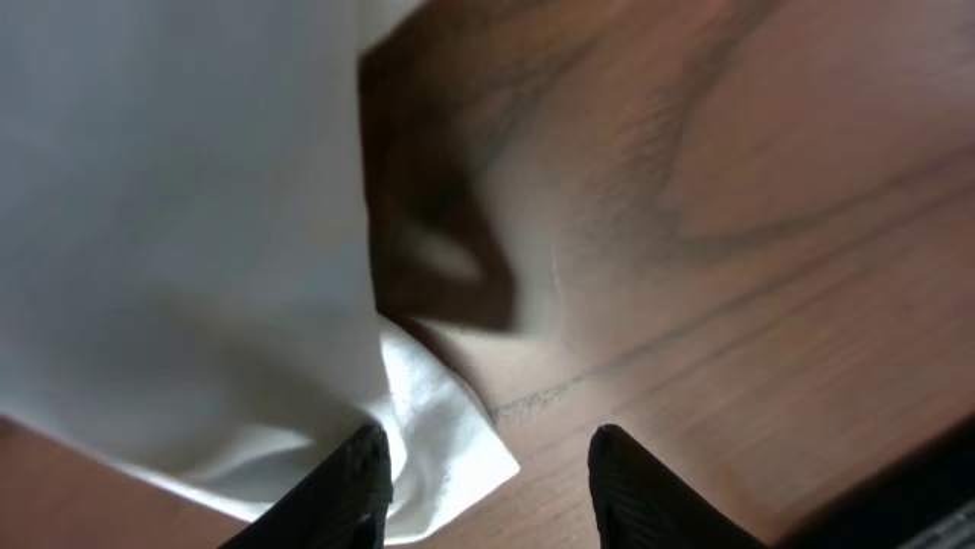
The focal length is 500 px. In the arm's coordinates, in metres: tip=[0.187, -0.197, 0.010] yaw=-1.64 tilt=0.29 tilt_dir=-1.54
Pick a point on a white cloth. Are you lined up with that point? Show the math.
White cloth: at (191, 360)
Spot straight below the gripper: (468, 401)
Offset right in the picture ≈ -0.051 m
Offset up in the picture ≈ 0.017 m
Picture right, in the arm's axes = (cos(yaw), sin(yaw)) = (cos(-1.64), sin(-1.64)) = (-0.069, -0.998)
Picture up, in the arm's axes = (-sin(yaw), cos(yaw)) = (0.998, -0.069)
Move = offset right * picture right + offset up * picture up = -0.051 * (-0.069, -0.998) + 0.017 * (0.998, -0.069) = (0.020, 0.050) m
Goal = tip + move = (0.187, -0.197) + (0.020, 0.050) = (0.207, -0.147) m
Length of the move = sqrt(0.020^2 + 0.050^2) = 0.054 m
Lined up (within 0.02 m)? 0.054 >= 0.02, so no
